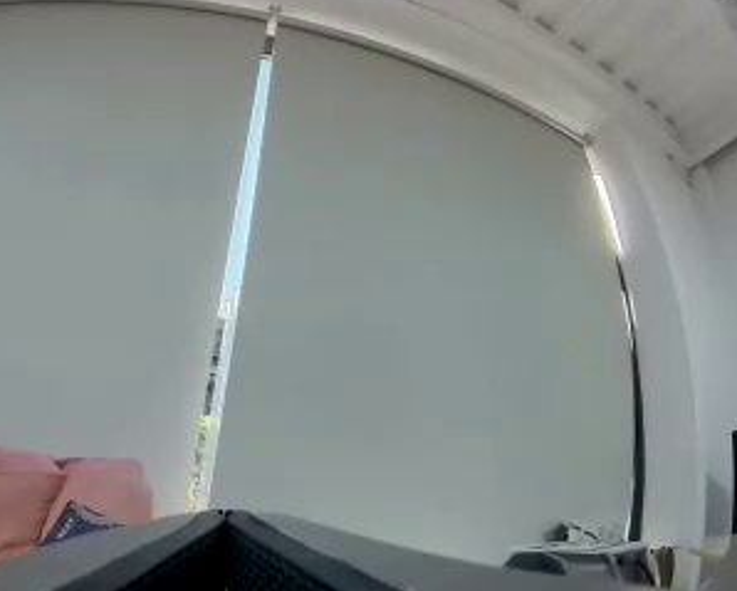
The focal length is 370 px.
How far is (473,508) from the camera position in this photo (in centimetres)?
94.9

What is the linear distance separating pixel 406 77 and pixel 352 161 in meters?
0.618

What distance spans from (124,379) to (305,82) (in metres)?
1.147

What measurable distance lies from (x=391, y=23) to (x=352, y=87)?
43.5cm

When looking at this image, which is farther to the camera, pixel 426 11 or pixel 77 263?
pixel 426 11

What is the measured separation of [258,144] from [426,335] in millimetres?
725

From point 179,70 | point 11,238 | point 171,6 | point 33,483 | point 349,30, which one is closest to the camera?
point 33,483

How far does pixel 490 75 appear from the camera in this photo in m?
1.686

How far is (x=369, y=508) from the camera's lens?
0.814 metres

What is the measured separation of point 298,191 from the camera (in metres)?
1.037

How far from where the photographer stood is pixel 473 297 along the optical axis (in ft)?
3.891

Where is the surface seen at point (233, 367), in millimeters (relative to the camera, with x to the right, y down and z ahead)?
(-292, 160, 777)

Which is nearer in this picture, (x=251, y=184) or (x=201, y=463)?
(x=201, y=463)

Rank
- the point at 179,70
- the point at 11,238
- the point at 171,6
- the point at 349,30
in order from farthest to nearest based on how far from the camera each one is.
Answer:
1. the point at 349,30
2. the point at 171,6
3. the point at 179,70
4. the point at 11,238

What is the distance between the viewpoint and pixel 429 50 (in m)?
1.566

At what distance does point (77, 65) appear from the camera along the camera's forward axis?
89.8cm

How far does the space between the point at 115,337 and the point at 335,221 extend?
662 millimetres

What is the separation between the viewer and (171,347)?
744mm

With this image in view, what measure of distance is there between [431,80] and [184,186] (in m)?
1.195

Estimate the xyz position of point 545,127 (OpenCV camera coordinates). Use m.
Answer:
(0.914, -0.821, 1.872)

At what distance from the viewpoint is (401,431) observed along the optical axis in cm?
92.0

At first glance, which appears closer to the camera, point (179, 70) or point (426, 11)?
point (179, 70)

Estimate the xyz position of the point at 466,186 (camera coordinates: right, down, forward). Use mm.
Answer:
(352, -378, 1370)
